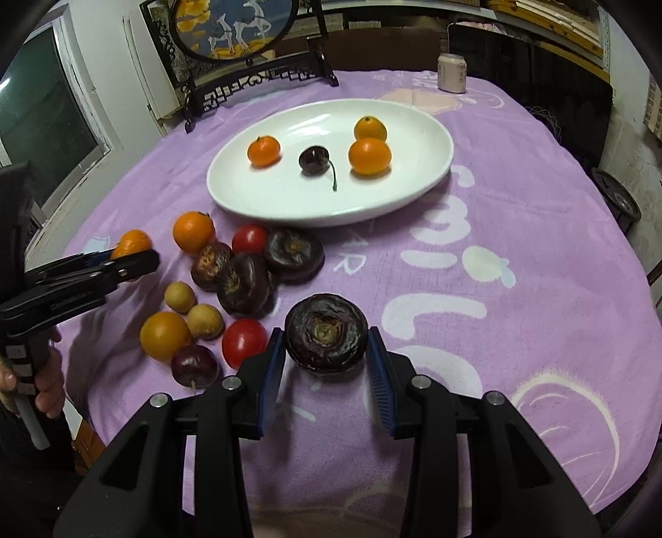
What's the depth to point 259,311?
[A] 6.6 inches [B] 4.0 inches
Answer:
A
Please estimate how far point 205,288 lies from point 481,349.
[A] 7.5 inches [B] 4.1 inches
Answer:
A
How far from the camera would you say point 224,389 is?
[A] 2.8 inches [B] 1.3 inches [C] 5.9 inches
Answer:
A
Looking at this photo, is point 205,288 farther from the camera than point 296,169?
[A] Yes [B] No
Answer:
B
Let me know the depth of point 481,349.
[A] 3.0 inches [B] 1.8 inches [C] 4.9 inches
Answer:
C
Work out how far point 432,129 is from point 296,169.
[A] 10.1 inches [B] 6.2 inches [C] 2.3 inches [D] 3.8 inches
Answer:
B
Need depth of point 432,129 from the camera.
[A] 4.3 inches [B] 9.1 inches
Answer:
B
